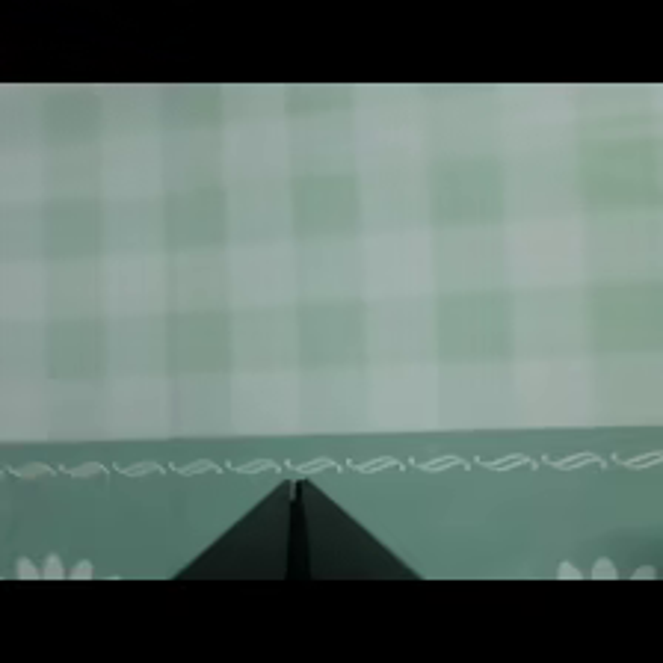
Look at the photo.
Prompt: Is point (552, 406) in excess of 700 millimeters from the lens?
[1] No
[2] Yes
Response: 1

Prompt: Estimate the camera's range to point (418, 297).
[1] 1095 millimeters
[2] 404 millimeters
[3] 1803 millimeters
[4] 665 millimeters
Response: 2

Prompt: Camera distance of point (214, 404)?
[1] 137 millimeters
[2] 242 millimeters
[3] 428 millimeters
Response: 3

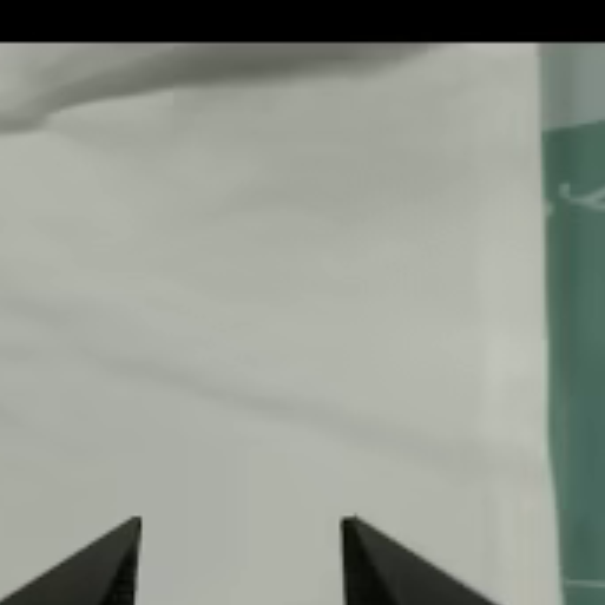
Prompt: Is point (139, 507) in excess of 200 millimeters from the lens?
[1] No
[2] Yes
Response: 2

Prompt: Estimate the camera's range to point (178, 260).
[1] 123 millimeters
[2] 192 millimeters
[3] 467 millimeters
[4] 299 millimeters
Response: 4

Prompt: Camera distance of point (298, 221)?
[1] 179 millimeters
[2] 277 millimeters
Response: 2

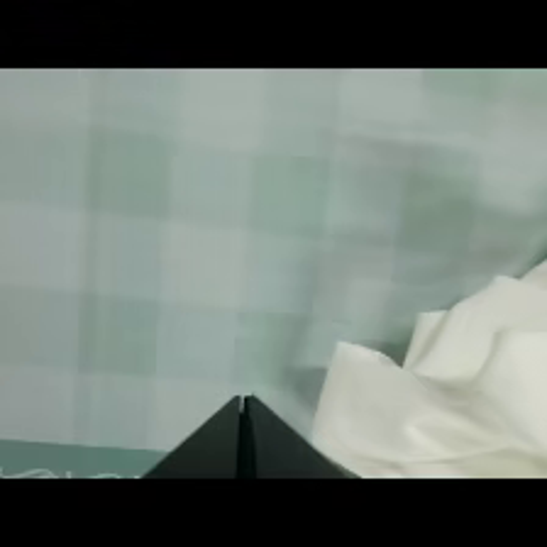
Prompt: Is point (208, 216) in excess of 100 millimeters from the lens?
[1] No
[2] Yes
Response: 2

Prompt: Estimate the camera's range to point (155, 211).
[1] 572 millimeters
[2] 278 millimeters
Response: 2

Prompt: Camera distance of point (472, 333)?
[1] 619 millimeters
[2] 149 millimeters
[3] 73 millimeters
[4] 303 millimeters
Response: 4

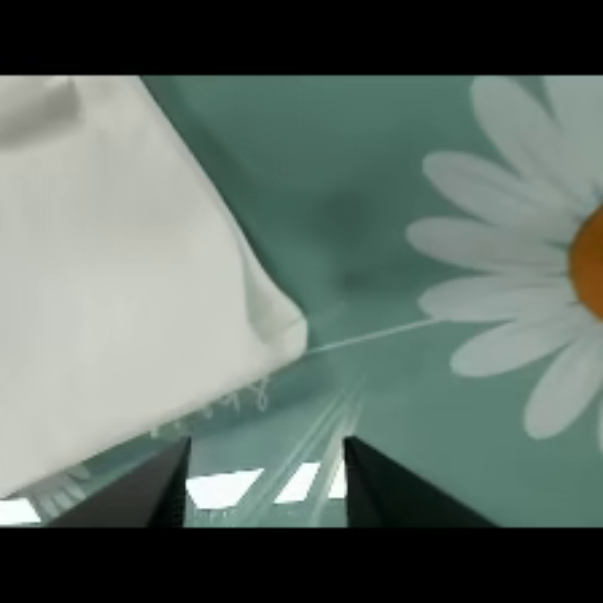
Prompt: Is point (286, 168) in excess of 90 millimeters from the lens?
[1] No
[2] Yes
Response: 2

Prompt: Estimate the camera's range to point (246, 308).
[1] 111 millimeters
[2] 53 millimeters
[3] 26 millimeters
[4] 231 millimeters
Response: 4

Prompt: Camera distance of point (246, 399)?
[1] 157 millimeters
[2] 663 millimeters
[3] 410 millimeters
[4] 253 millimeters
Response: 4

